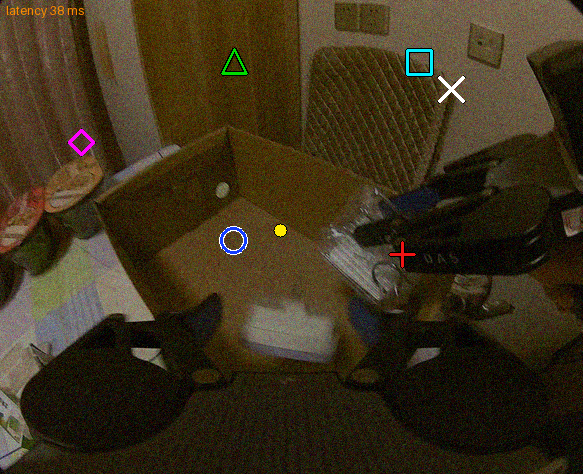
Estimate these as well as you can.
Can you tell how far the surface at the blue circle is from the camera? 384 millimeters
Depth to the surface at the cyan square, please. 486 millimeters
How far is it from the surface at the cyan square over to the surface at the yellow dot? 510 millimeters
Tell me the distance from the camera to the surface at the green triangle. 613 millimeters
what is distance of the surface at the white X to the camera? 501 millimeters
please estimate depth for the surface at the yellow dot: 394 millimeters
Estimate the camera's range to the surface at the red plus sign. 135 millimeters
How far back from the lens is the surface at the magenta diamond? 1019 millimeters
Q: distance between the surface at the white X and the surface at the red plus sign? 608 millimeters
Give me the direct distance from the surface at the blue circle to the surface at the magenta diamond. 1232 millimeters
